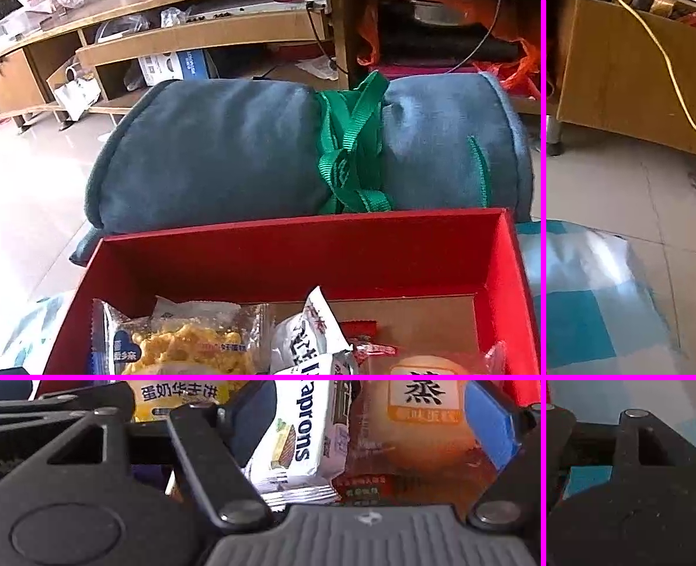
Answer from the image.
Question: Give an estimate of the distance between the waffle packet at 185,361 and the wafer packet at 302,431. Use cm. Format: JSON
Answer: {"value_cm": 8.2}

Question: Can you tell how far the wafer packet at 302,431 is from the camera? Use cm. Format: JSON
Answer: {"value_cm": 18.8}

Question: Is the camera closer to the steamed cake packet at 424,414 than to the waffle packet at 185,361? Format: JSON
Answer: {"value": true}

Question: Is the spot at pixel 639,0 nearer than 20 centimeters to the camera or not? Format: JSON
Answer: {"value": false}

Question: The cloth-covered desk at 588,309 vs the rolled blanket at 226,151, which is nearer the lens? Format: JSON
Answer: {"value": "cloth-covered desk"}

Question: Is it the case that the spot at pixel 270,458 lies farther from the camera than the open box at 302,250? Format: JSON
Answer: {"value": false}

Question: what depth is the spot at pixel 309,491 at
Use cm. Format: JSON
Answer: {"value_cm": 17.3}

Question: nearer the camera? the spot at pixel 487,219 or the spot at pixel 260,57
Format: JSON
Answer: {"value": "spot at pixel 487,219"}

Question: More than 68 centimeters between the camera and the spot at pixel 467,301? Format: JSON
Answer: {"value": false}

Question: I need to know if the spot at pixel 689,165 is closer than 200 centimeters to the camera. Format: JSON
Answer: {"value": true}

